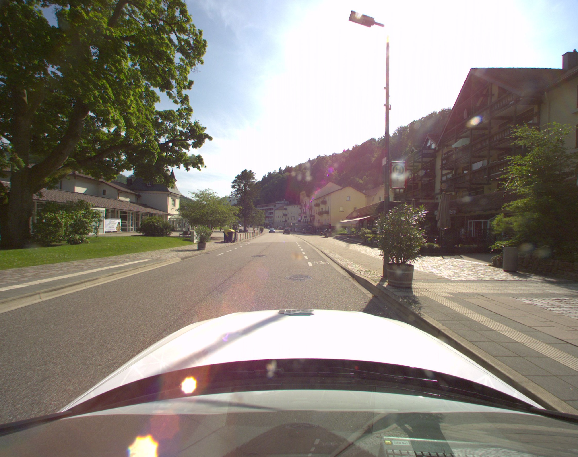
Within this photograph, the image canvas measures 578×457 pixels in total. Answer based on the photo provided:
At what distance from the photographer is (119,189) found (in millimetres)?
36235

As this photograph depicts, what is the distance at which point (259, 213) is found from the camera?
70.5m

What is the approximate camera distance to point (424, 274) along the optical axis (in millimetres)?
6599

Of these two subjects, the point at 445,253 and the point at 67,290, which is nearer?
the point at 67,290

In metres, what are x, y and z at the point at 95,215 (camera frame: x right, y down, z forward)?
(-12.69, -0.72, 13.94)

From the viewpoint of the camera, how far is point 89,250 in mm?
10750

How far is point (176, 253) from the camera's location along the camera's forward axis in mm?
12873

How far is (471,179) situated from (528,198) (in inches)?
644

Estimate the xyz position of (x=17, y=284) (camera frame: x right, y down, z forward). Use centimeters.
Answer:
(-663, 135, 520)

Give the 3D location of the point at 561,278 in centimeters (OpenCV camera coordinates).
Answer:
(762, 145, 614)

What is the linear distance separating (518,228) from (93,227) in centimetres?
2164

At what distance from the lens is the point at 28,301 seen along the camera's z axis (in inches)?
178

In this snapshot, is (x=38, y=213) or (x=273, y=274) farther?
(x=38, y=213)

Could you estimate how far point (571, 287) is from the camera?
5201 mm

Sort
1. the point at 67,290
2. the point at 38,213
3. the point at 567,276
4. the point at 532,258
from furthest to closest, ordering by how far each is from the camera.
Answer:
the point at 38,213, the point at 532,258, the point at 567,276, the point at 67,290

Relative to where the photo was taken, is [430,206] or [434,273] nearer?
[434,273]

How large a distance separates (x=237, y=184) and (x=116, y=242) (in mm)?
43898

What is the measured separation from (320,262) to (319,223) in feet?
190

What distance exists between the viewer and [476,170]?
2056 centimetres

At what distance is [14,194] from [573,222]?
23.5 metres

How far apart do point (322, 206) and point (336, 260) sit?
62.9 m

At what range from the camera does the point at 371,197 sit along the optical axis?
72.8 metres

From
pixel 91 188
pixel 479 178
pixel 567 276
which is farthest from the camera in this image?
pixel 91 188
